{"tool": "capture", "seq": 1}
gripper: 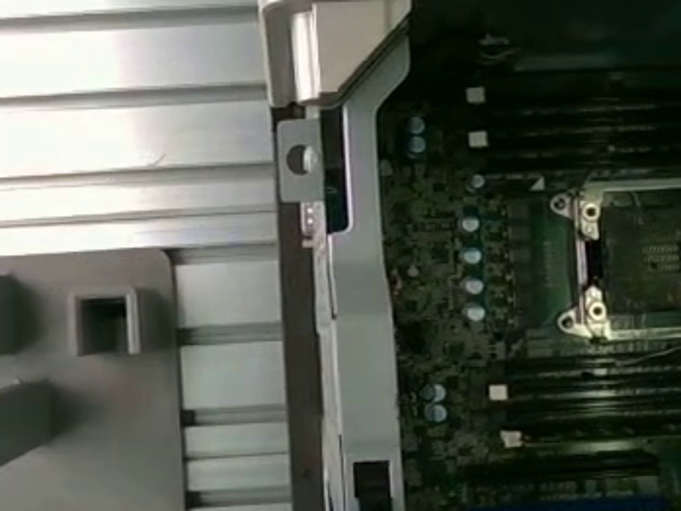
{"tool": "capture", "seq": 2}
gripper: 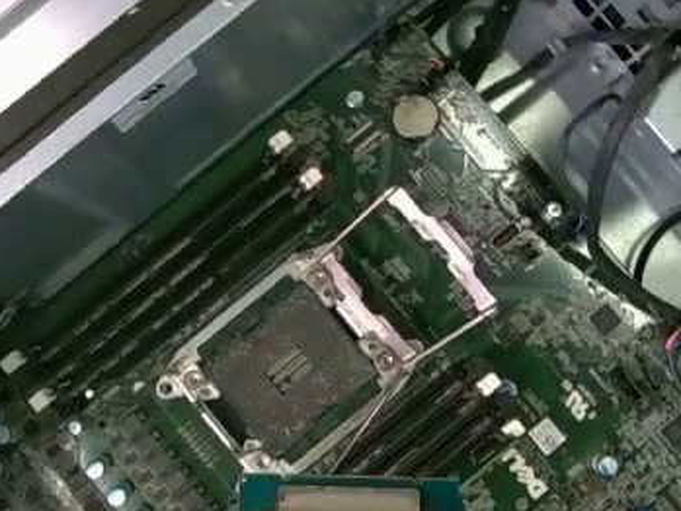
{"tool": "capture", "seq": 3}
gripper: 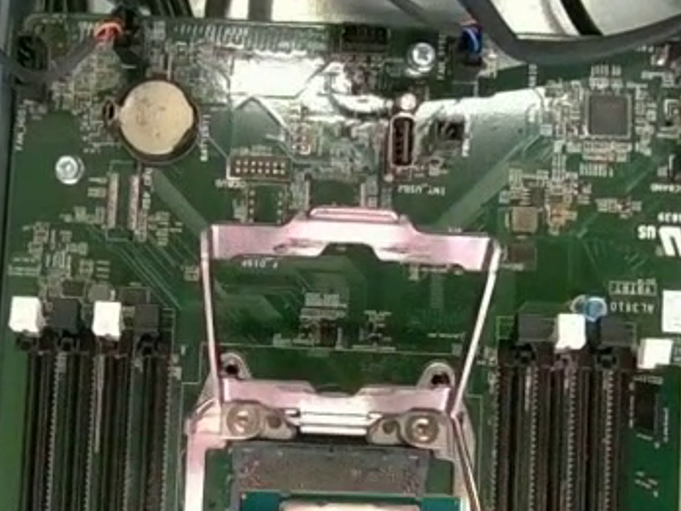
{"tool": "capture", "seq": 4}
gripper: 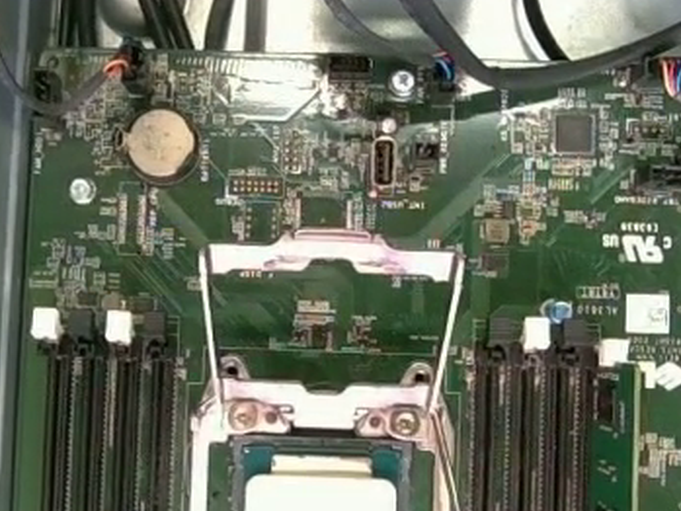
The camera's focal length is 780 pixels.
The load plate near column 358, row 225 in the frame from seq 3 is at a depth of fifteen centimetres.
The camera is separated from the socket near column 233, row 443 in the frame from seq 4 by twenty-two centimetres.
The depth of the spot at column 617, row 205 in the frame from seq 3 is twenty-one centimetres.
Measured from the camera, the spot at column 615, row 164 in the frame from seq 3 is twenty-two centimetres away.
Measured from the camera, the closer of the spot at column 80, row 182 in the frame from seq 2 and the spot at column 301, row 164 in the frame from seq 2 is the spot at column 80, row 182 in the frame from seq 2.
